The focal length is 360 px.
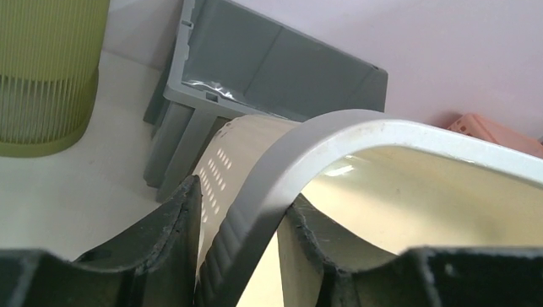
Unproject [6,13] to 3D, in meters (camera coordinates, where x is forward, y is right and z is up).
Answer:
(0.312, -0.246, 0.130)

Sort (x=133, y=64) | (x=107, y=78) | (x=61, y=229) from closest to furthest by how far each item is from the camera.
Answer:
(x=61, y=229)
(x=107, y=78)
(x=133, y=64)

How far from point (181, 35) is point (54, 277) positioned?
1.380 feet

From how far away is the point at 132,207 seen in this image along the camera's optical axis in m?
0.402

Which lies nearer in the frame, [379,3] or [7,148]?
[7,148]

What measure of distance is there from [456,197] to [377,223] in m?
0.047

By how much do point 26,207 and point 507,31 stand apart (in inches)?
30.34

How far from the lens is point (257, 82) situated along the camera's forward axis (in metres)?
0.683

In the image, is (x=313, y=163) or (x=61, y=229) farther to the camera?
(x=61, y=229)

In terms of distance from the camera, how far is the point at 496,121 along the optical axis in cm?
80.1

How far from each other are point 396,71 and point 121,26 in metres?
0.500

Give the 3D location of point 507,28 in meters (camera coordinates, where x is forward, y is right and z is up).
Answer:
(0.649, 0.405, 0.217)

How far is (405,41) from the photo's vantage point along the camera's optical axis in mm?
652

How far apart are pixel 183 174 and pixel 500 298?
14.95 inches

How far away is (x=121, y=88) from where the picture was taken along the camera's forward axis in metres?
0.531

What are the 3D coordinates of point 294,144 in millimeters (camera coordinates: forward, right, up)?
(114, 7, 3)

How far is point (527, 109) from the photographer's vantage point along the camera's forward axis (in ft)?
2.581

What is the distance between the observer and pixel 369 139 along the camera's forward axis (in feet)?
0.369

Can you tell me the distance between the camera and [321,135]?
11.1cm

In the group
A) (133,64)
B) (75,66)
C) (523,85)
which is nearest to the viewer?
(75,66)

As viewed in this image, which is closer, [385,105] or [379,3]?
[379,3]

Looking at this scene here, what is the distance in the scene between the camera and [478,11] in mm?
622
